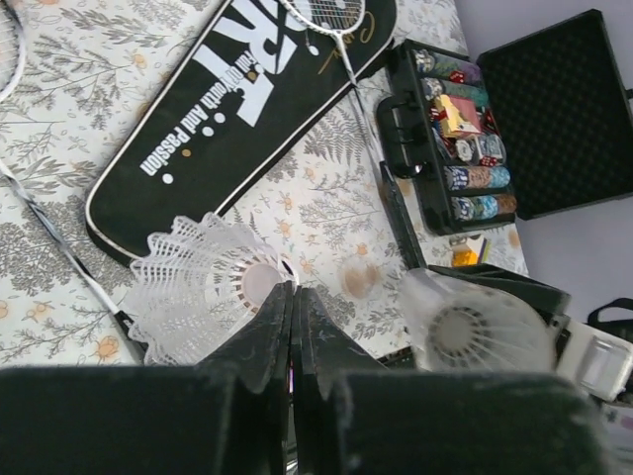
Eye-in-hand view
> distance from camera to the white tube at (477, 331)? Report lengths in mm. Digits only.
244
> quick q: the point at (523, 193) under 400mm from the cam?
no
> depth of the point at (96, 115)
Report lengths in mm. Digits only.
429
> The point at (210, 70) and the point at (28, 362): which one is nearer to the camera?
point at (28, 362)
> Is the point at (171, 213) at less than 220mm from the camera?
no
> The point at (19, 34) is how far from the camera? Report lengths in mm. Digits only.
397
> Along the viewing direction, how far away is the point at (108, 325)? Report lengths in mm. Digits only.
393
